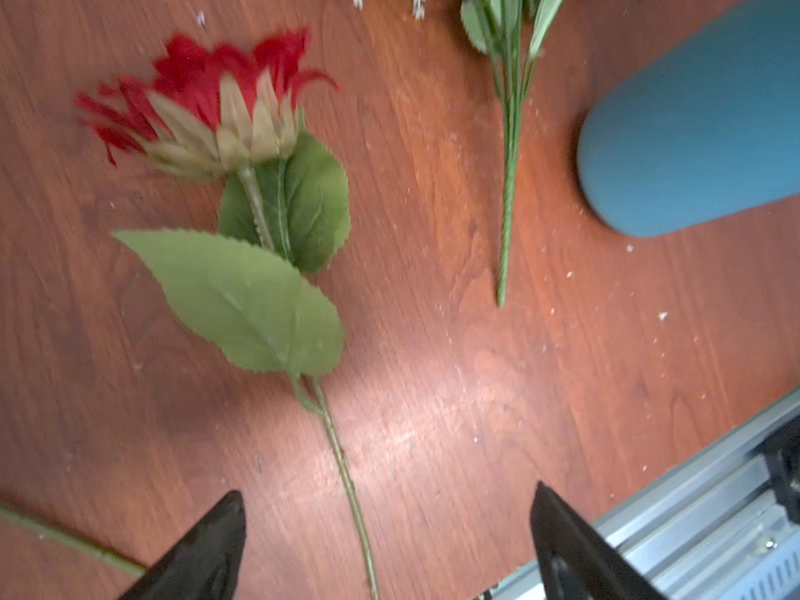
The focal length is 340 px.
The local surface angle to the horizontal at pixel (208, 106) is 52 degrees.
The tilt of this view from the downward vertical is 17 degrees.
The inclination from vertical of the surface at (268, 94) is 34 degrees.
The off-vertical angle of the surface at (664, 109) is 4 degrees.
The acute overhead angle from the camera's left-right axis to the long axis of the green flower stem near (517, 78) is 89 degrees.
